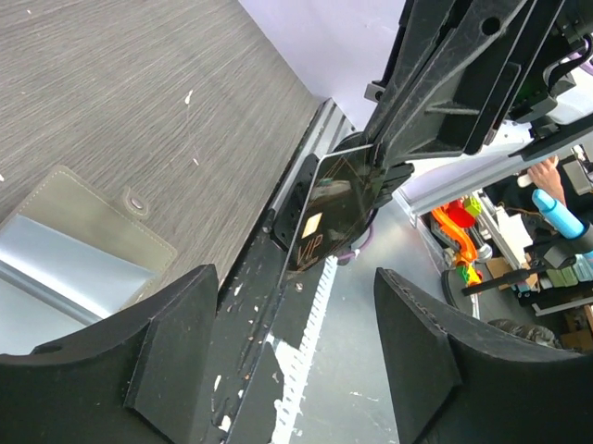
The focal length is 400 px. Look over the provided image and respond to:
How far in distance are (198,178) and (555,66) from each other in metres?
0.33

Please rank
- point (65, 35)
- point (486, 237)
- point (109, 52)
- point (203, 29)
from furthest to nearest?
point (486, 237)
point (203, 29)
point (109, 52)
point (65, 35)

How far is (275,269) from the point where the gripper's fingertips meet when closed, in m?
0.32

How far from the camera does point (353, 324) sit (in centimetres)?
53.5

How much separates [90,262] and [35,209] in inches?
1.95

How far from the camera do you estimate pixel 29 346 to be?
0.25 metres

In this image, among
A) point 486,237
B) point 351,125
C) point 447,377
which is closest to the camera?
point 447,377

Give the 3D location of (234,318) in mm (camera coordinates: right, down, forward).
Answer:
(-60, 95, 391)

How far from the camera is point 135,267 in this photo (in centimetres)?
27.0

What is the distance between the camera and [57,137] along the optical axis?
32.9cm

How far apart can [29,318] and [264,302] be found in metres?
0.22

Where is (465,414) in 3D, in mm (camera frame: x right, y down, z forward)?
(29, 33, 68)

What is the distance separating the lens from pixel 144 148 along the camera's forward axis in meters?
0.39

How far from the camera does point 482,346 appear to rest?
7.2 cm

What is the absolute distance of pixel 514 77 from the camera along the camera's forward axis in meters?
0.19

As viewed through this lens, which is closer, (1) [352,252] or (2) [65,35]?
(2) [65,35]

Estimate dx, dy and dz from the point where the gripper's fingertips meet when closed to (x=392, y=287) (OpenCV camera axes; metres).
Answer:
(0.030, 0.001, -0.029)

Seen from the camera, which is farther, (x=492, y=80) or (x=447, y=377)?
(x=492, y=80)

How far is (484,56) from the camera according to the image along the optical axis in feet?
0.64

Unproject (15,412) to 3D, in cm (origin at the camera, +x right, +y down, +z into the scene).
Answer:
(-3.5, 2.4, 5.0)

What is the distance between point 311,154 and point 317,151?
0.04 m

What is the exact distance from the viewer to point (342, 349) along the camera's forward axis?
49.5 centimetres

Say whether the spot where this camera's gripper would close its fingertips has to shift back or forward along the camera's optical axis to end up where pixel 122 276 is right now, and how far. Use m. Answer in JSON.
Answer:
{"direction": "forward", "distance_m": 0.123}

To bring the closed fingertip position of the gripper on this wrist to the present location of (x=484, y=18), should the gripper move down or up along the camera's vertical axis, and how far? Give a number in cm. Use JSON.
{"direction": "up", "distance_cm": 10.8}

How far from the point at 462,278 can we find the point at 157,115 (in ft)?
2.40

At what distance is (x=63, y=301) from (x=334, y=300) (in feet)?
1.09
